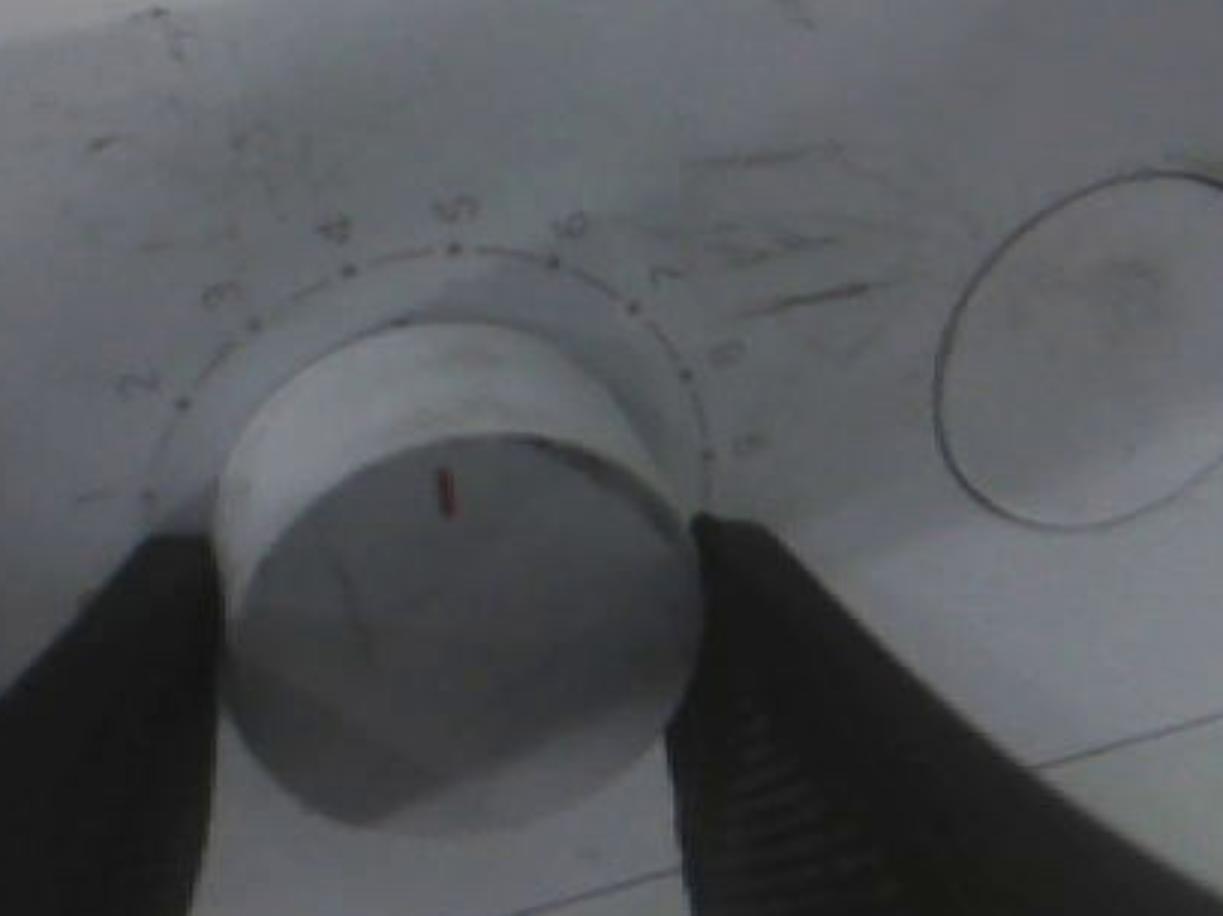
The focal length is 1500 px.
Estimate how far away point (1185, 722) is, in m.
0.156
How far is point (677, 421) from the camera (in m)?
0.127
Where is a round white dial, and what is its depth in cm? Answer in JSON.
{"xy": [470, 671], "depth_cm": 10.9}
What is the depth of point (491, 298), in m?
0.119
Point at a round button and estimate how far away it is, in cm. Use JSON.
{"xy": [1116, 346], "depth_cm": 13.6}
